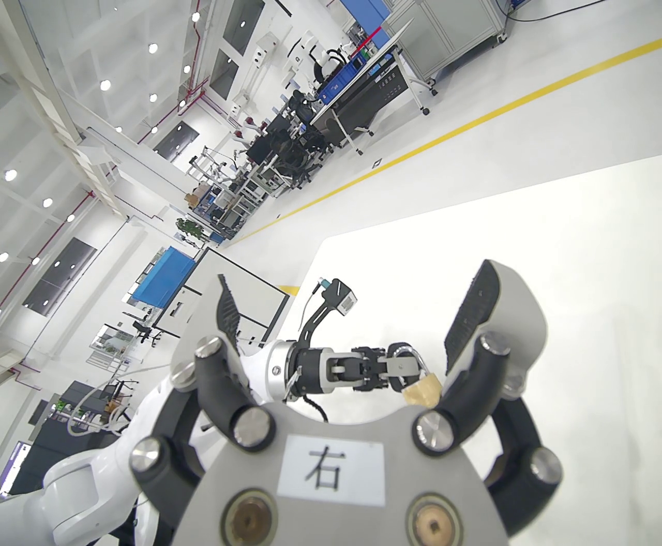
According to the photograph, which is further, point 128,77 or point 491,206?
point 128,77

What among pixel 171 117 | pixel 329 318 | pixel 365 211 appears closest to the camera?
pixel 329 318

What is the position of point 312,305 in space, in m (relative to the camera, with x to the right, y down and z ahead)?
(-0.065, 0.129, 0.671)

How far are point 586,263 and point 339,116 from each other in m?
3.505

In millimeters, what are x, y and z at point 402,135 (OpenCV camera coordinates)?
(712, -1344, 2701)

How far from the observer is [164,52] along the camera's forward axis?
4245 mm

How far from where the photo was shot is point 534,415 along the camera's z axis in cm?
23.8

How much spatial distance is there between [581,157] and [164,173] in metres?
5.709

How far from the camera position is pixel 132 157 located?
4.180 m

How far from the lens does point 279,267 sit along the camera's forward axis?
129.88 inches

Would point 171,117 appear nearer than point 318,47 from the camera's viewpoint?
No

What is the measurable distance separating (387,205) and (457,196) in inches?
26.32

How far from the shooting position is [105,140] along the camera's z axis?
383.2 centimetres

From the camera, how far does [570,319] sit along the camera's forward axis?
0.851 feet

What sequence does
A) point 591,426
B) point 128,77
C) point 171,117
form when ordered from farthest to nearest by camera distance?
1. point 171,117
2. point 128,77
3. point 591,426

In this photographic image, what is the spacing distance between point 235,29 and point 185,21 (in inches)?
52.88

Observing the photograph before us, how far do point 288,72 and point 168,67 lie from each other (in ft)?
8.547

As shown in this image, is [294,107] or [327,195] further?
[294,107]

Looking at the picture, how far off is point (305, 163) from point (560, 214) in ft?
16.644

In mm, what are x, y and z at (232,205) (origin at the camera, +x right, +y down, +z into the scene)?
(-2414, -1225, 5653)

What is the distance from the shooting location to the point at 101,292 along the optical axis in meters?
4.607

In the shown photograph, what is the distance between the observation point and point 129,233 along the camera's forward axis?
5.152 meters

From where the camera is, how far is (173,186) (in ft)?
15.277
